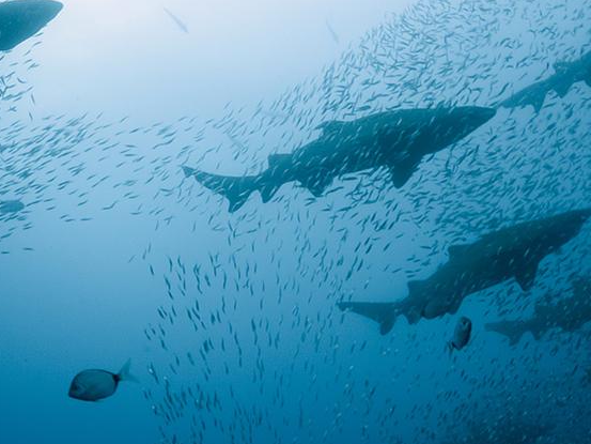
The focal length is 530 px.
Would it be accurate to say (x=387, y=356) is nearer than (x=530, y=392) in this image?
No

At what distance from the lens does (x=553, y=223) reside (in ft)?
27.5

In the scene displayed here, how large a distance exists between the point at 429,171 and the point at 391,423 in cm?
4108

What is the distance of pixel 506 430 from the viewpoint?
1764cm

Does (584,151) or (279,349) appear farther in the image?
(279,349)

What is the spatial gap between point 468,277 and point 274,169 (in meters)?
3.61

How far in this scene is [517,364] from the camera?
4139cm

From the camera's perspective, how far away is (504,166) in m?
26.3

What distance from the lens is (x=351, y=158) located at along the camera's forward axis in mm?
8289

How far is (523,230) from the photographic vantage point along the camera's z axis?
27.9ft

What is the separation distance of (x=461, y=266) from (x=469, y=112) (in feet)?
8.52

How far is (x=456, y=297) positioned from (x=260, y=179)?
3.78 m

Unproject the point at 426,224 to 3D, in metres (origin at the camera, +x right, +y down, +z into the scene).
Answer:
(8.63, 0.11, 37.09)

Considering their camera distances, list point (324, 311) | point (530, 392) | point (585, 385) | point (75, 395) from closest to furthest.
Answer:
point (75, 395)
point (585, 385)
point (530, 392)
point (324, 311)

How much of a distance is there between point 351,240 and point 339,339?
18.1 metres

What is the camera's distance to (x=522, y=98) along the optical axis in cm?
1105

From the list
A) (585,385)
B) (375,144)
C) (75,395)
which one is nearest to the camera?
(75,395)

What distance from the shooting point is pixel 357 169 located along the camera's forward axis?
28.1 feet

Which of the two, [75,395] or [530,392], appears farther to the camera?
[530,392]

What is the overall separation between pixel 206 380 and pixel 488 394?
1346 inches

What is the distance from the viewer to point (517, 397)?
23.1 meters

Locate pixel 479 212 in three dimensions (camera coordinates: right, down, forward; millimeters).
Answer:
(6947, -393, 21504)

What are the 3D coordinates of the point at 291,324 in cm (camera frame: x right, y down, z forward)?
(-70, 1146, 6038)
